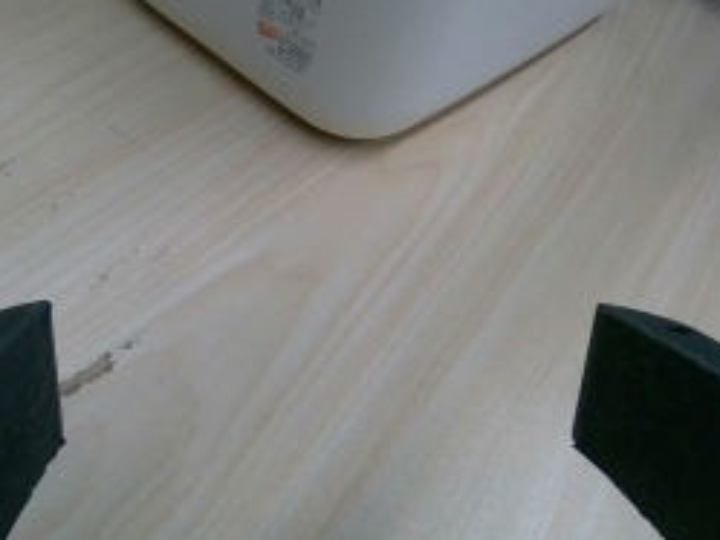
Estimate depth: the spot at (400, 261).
21.7 centimetres.
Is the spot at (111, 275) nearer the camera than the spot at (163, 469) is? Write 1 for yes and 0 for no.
0
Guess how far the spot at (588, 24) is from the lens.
36.0 centimetres.
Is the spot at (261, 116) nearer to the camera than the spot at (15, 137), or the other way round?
The spot at (15, 137).
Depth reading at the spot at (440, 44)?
22.2 centimetres.
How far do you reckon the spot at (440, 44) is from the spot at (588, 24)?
17.6 centimetres.
